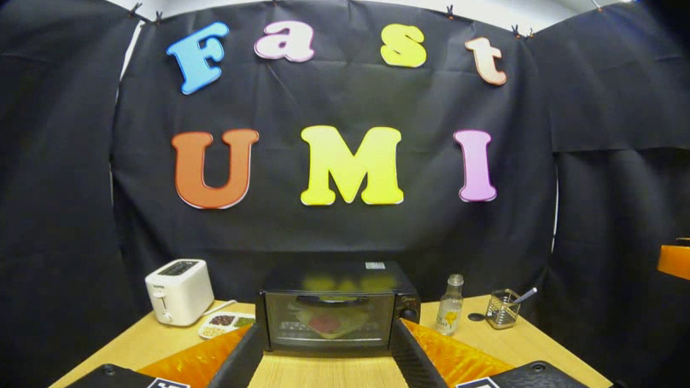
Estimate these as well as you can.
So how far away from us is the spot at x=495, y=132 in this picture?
Depth: 0.940 meters.
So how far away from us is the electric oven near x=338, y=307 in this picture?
Depth: 0.514 meters.
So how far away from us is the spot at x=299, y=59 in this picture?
Depth: 0.908 meters.
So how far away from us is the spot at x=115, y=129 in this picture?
Depth: 0.709 meters.
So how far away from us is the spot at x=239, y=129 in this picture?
Depth: 0.876 meters.
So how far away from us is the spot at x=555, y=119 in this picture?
Depth: 0.910 meters.
